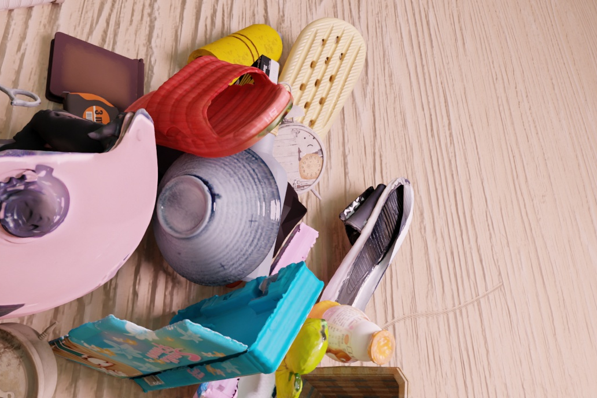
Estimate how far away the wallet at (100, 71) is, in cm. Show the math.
Endpoints: (48, 67), (144, 80)
Physical size ~ 11.7 cm
Size in pixels = sqrt((144 - 48)**2 + (80 - 67)**2) = 97 px
Focal length ~ 530 px
Depth = focal length * physical size / size in pixels = 530 * 11.7 / 97 = 63.9 cm
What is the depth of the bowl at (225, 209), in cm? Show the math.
Endpoints: (217, 157), (217, 286)
Physical size ~ 11.4 cm
Size in pixels = 286 - 157 = 129 px
Depth = focal length * physical size / size in pixels = 530 * 11.4 / 129 = 46.8 cm
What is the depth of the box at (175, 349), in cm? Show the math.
Endpoints: (60, 356), (321, 281)
Physical size ~ 23.2 cm
Size in pixels = sqrt((321 - 60)**2 + (356 - 281)**2) = 272 px
Depth = focal length * physical size / size in pixels = 530 * 23.2 / 272 = 45.2 cm
